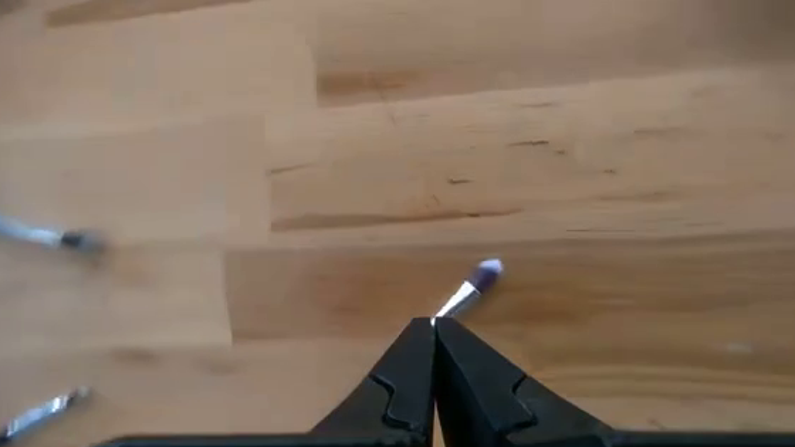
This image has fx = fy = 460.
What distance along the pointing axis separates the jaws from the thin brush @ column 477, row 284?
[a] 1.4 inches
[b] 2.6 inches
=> b
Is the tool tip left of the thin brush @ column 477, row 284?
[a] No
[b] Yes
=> b
